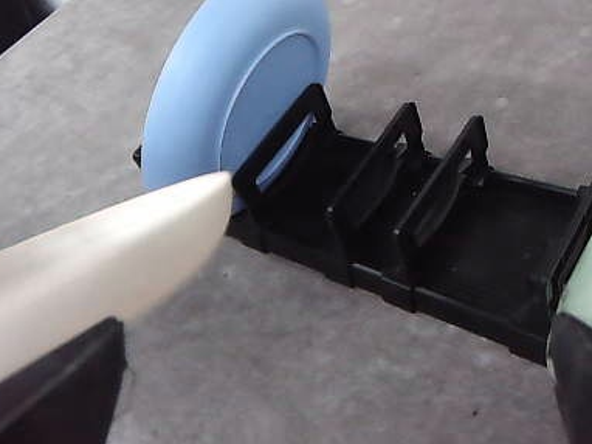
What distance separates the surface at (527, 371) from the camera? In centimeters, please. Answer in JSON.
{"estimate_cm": 40}

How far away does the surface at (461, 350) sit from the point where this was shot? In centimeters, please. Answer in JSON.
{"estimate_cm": 43}

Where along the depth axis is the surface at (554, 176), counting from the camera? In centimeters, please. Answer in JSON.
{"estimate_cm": 48}

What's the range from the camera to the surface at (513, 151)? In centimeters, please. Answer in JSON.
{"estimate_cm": 51}

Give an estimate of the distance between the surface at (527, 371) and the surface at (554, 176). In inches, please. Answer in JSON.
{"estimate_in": 6}

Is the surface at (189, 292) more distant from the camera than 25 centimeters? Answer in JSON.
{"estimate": true}

